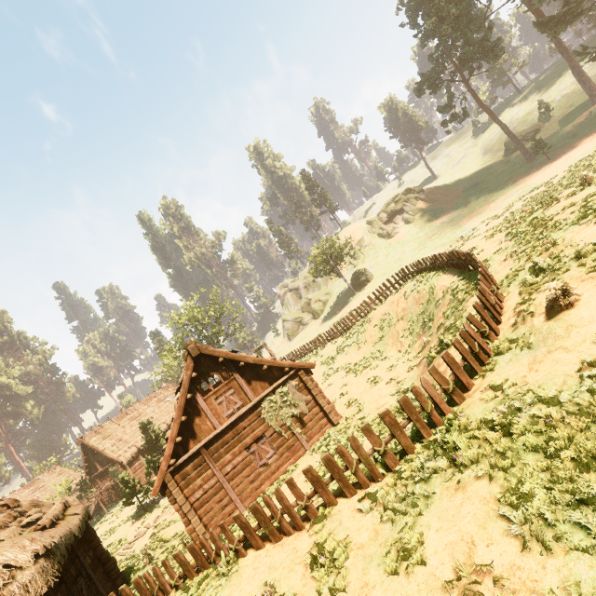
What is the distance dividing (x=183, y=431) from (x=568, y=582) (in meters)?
14.0

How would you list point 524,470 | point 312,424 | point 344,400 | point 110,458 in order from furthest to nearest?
point 110,458 → point 344,400 → point 312,424 → point 524,470

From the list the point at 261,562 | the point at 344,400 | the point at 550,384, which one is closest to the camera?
the point at 550,384

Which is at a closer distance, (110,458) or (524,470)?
(524,470)

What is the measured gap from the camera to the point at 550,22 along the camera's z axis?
32.0 m

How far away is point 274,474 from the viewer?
1456cm

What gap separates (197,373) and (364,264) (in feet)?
151

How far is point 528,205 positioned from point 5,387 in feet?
344

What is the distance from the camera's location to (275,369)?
16203mm

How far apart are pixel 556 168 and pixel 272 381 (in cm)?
3679

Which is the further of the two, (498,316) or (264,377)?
(264,377)

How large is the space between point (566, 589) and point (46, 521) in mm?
13770

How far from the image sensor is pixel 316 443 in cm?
1536

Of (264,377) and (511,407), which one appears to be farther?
(264,377)

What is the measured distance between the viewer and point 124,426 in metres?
34.8

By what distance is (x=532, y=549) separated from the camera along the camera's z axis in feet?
13.6

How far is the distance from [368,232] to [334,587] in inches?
2309

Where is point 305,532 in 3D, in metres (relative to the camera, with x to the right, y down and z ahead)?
(0.20, 6.03, 7.67)

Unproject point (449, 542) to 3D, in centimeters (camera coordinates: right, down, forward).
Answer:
(250, 403, 492)

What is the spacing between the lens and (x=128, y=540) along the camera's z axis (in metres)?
19.8

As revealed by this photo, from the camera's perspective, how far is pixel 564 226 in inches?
454

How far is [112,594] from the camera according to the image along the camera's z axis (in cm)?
948

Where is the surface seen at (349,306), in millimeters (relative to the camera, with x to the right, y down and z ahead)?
(7447, 1275, 42938)
